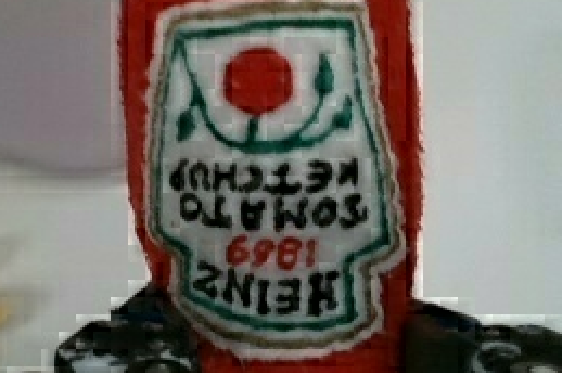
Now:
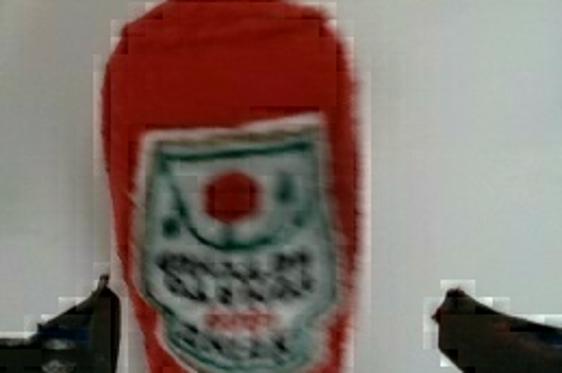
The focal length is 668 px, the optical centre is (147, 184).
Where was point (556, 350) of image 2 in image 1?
on the gripper
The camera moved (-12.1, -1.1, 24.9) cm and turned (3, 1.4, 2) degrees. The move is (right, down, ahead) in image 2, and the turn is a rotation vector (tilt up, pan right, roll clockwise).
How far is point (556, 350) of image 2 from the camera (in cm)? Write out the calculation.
Same point in image 1: it moves with the camera, so can't triangulate
Depth ≈ 12.6 cm
